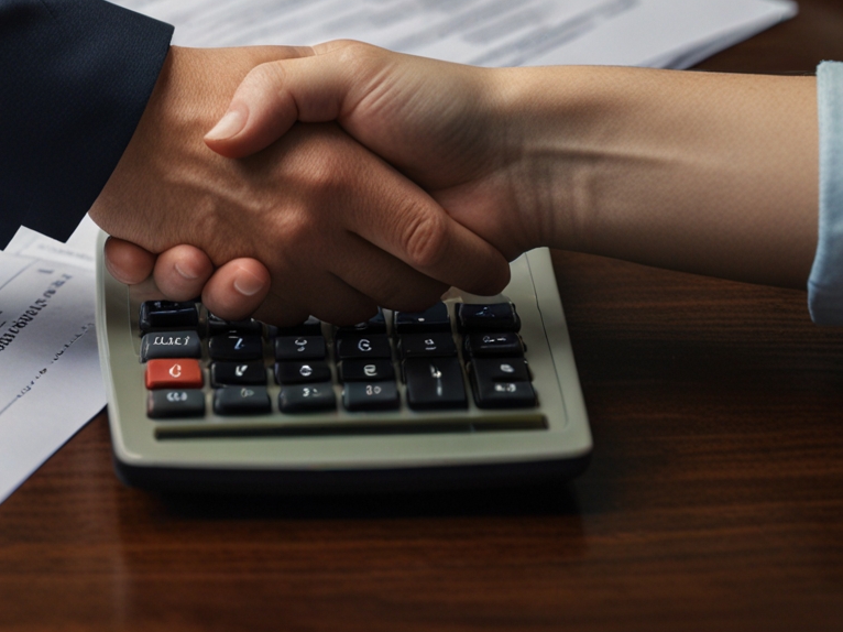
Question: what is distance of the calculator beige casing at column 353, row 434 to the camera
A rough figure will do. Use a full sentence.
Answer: The calculator beige casing at column 353, row 434 lies at roughly 49 centimeters from the camera.

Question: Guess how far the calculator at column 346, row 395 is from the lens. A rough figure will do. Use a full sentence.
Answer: From the viewpoint of this photo, the calculator at column 346, row 395 is 50 centimeters away.

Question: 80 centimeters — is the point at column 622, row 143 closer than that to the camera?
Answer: Yep

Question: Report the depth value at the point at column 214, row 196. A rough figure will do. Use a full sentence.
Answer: The range from the camera to the point at column 214, row 196 is 56 centimeters.

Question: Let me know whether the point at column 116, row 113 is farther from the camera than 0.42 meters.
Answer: Yep

